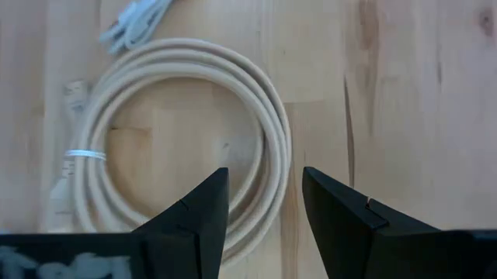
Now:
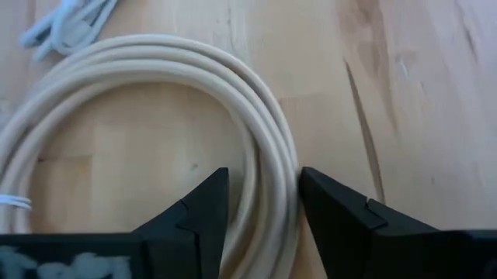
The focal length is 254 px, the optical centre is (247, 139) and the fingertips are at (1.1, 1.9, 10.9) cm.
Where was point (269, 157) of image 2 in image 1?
[271, 145]
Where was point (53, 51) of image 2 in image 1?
[123, 48]
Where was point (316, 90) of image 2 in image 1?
[319, 98]
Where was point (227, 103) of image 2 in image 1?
[244, 101]
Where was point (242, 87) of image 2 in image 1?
[257, 90]
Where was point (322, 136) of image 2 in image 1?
[317, 134]
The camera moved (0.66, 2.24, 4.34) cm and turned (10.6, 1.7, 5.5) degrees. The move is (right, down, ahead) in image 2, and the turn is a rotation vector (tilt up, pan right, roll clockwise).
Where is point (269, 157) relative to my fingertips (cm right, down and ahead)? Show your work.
Same point in image 1: (271, 145)
Lens distortion: small
Without the rotation = (271, 145) rotated by (-10.6, -1.7, -5.5) degrees = (267, 191)
Disparity in y = 191 - 157 = 34 px
Pixels from centre = 191 - 139 = 52 px
Depth = (focal length * move down - pixels from centre * move ahead) / disparity = (254 * 2.24 - 52 * 4.34) / 34 = (568.96 - 225.68) / 34 = 343.28 / 34 = 10.1 cm
Right of the camera = (x - centre x) * depth / focal length = (269 - 247) * 10.1 / 254 = 0.9 cm
Down from the camera = (y - centre y) * depth / focal length = (157 - 139) * 10.1 / 254 = 0.7 cm
Offset = (right, down, depth) - fingertips = (0.9, 0.7, 10.1) - (1.1, 1.9, 10.9) = (-0.2, -1.2, -0.8) cm
Is that point where the fingertips would close? maybe
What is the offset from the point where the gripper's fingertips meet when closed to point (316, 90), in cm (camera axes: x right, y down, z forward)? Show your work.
Same point in image 1: (319, 98)
Lens distortion: small
Without the rotation = (319, 98) rotated by (-10.6, -1.7, -5.5) degrees = (308, 139)
Disparity in y = 139 - 90 = 49 px
Pixels from centre = 139 - 139 = 0 px
Depth = (focal length * move down - pixels from centre * move ahead) / disparity = (254 * 2.24 - 0 * 4.34) / 49 = (568.96 - 0) / 49 = 568.96 / 49 = 11.6 cm
Right of the camera = (x - centre x) * depth / focal length = (316 - 247) * 11.6 / 254 = 3.2 cm
Down from the camera = (y - centre y) * depth / focal length = (90 - 139) * 11.6 / 254 = -2.2 cm
Offset = (right, down, depth) - fingertips = (3.2, -2.2, 11.6) - (1.1, 1.9, 10.9) = (2.1, -4.1, 0.7) cm
Is that point where the fingertips would close? no
